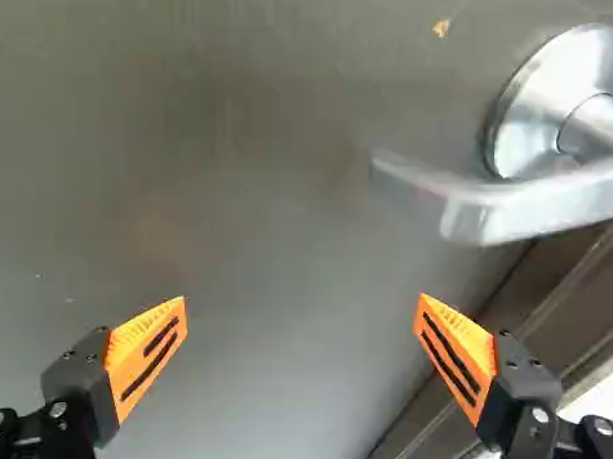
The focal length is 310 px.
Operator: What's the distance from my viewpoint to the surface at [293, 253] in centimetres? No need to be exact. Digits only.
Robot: 20
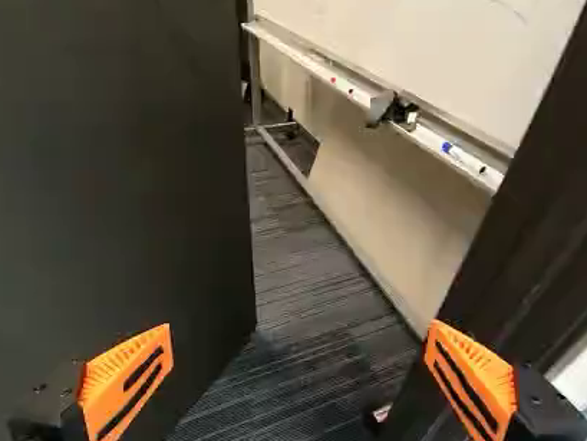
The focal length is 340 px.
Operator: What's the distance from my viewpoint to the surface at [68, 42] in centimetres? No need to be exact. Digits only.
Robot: 41
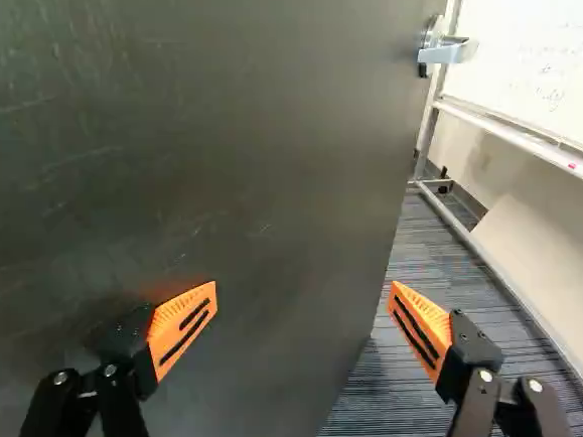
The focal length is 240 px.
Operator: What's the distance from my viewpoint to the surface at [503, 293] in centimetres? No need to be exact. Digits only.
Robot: 113
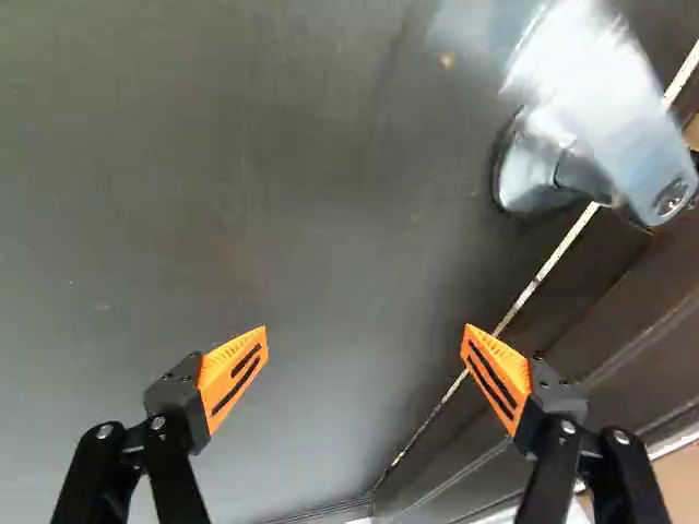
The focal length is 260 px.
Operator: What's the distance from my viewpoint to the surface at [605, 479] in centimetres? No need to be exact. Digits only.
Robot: 10
